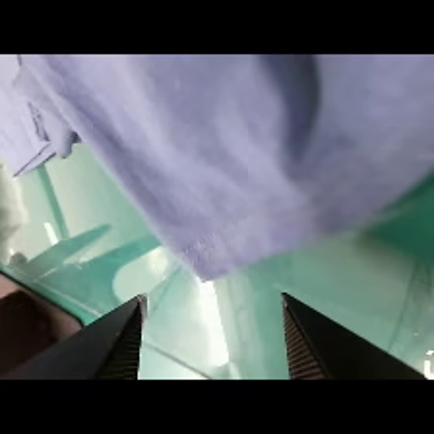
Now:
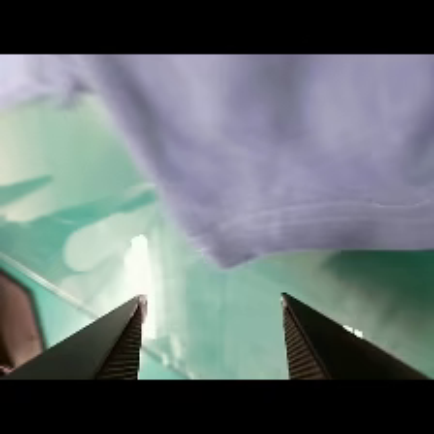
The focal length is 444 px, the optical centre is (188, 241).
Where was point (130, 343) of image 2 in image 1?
on the gripper
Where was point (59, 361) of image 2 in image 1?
on the gripper
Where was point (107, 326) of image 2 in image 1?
on the gripper
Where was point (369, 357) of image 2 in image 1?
on the gripper
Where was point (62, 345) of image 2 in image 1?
on the gripper
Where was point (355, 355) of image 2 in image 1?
on the gripper
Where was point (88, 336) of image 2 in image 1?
on the gripper
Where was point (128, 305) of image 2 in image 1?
on the gripper
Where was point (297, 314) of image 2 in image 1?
on the gripper
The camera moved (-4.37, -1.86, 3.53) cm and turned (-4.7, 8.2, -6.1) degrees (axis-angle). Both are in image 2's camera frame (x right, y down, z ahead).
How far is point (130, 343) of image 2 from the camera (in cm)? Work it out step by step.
Match in image 1: it moves with the camera, so can't triangulate
Depth ≈ 14.5 cm
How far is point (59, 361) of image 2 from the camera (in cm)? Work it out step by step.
Match in image 1: it moves with the camera, so can't triangulate
Depth ≈ 11.1 cm
